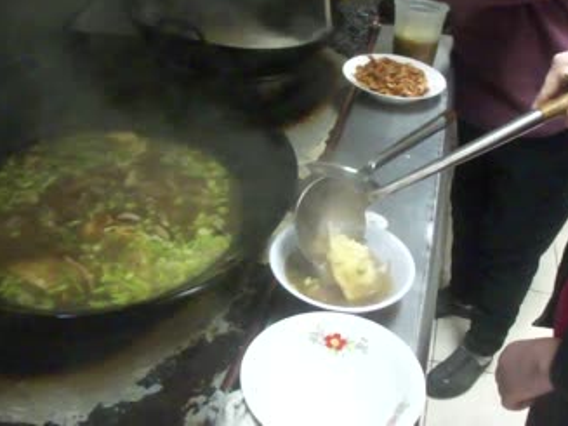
please estimate depth for the bowl of yellow food at <346, 270>
Round it. Answer: 1.5 m.
Find the depth of the metal ladle at <362, 190>. Round it. Answer: 1.5 m.
Camera distance of the white bowl at <376, 247>? Round it. Answer: 1.5 m.
Say the depth of the point at <553, 143>. Round it. Answer: 2.0 m.
Tell me the distance from the viewpoint to the point at <515, 169>. Round it. Answer: 2.0 m.
Given 3.4 m, is the point at <502, 65> nearer the camera than that? (yes/no) Answer: Yes.
Distance from the white bowl at <376, 247> to the bowl of yellow food at <346, 270>? Round it. Answer: 0.1 m.
